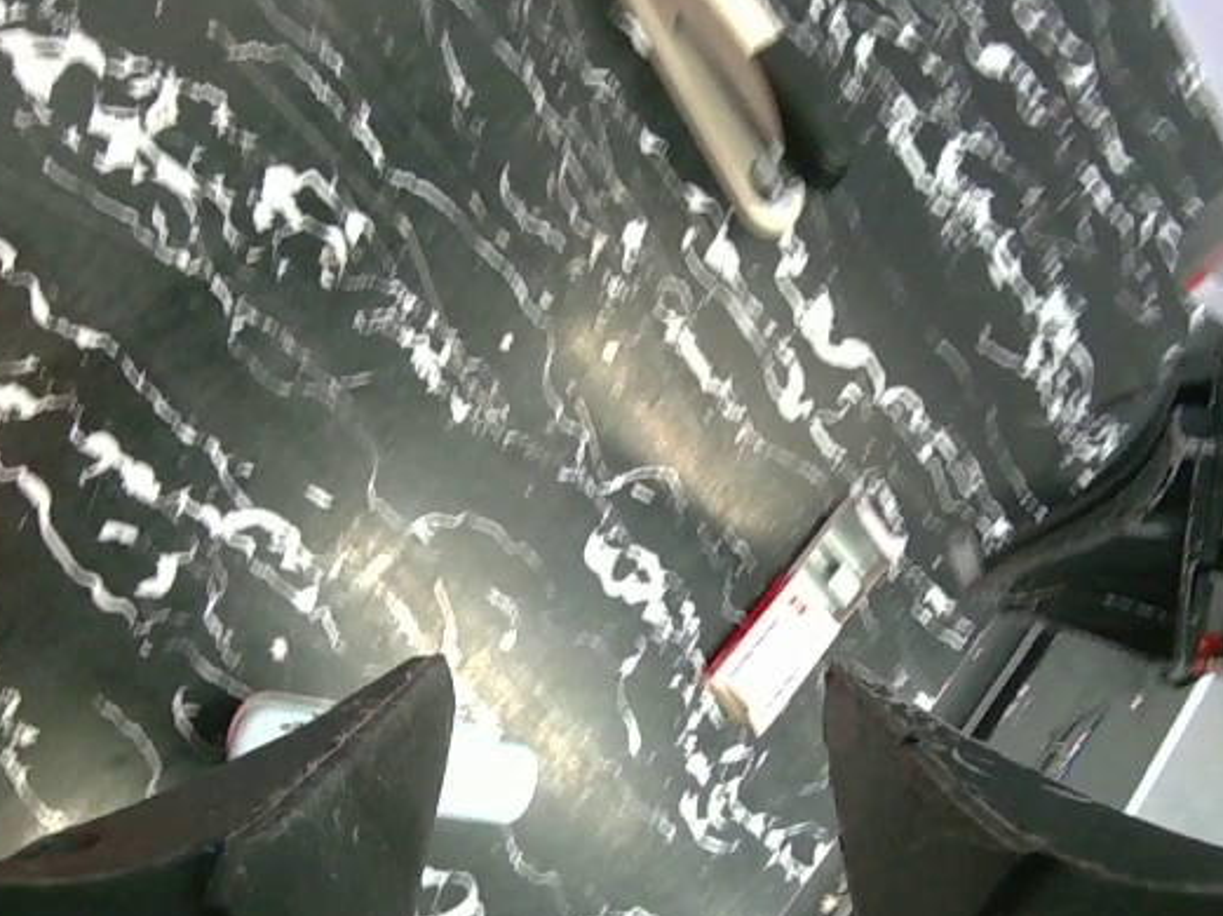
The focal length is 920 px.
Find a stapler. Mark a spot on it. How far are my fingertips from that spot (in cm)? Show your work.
Where the fingertips would meet: pixel (632, 681), depth: about 14.9 cm
Stapler: pixel (747, 90), depth: about 40.4 cm
Forward = object depth - fingertip depth = 40.4 - 14.9 = 25.5 cm
Right of the fingertips: about 4.8 cm
Down from the fingertips: about -22.9 cm
Distance = sqrt(forward^2 + right^2 + down^2) = sqrt(25.5^2 + 4.8^2 + (-22.9)^2) = 34.6 cm
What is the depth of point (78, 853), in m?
0.071
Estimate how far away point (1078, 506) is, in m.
0.343
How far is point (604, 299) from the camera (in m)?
0.411
